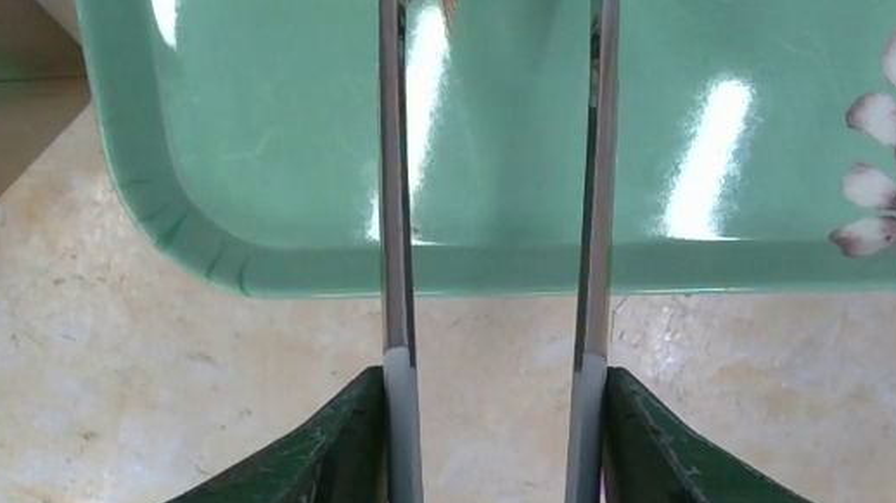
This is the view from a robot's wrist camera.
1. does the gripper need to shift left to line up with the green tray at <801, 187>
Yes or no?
no
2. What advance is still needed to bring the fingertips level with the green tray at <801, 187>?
0.084 m in the pointing direction.
